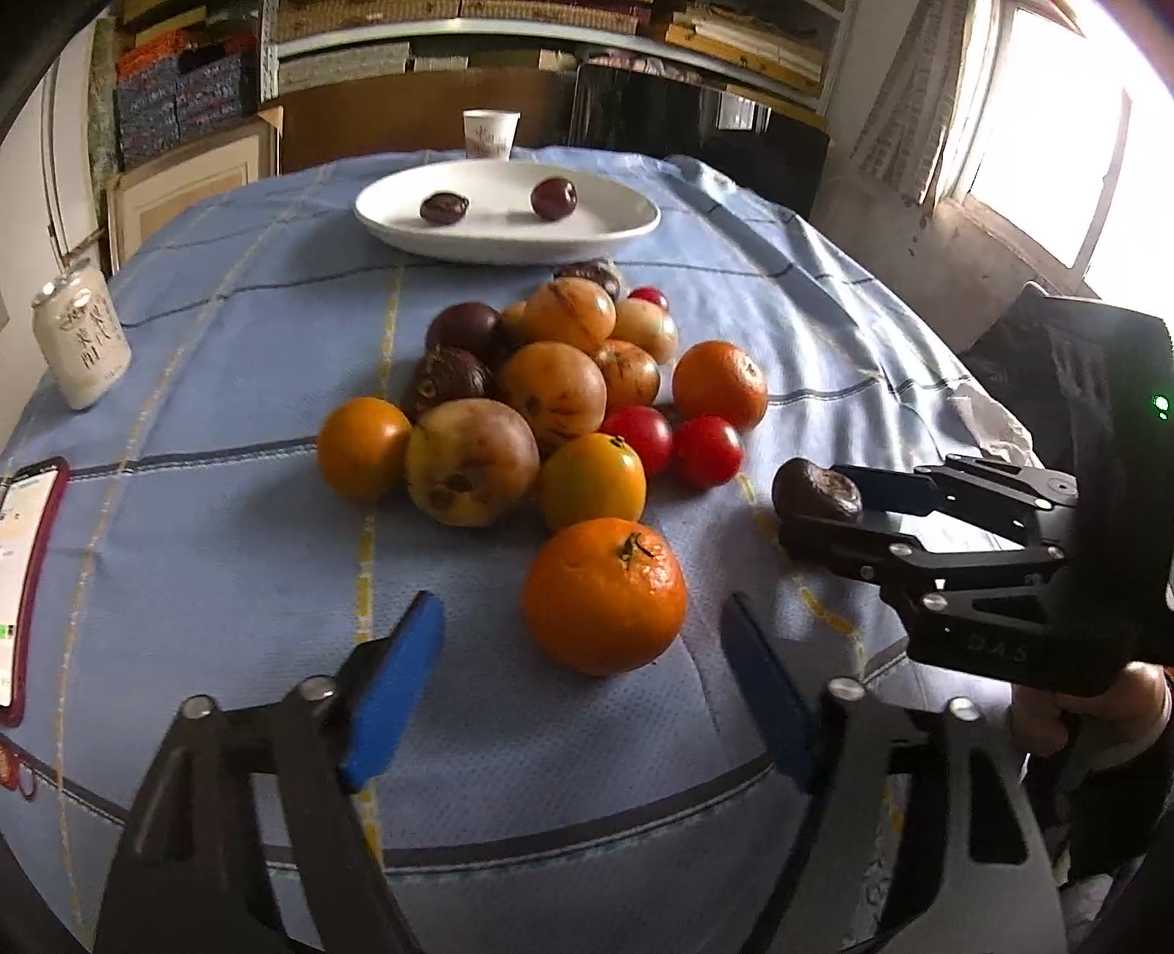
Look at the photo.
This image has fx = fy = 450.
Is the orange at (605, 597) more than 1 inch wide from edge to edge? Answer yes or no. Yes.
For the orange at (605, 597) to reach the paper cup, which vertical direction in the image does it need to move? Up.
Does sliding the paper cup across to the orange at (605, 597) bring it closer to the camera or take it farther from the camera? Closer.
